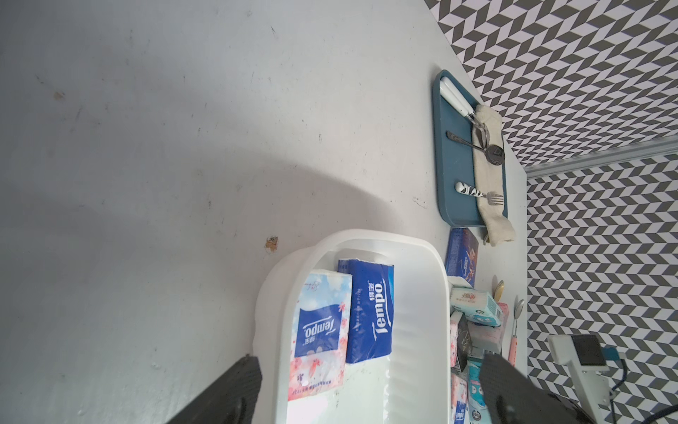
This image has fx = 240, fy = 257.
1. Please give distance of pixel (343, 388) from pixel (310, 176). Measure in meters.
0.173 meters.
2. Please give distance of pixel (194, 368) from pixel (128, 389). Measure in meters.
0.027 meters.
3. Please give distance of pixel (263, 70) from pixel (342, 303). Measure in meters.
0.172 meters.
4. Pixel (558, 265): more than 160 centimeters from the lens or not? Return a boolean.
False
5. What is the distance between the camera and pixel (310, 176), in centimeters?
19.5 centimeters.
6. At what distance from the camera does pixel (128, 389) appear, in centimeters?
11.5 centimeters.
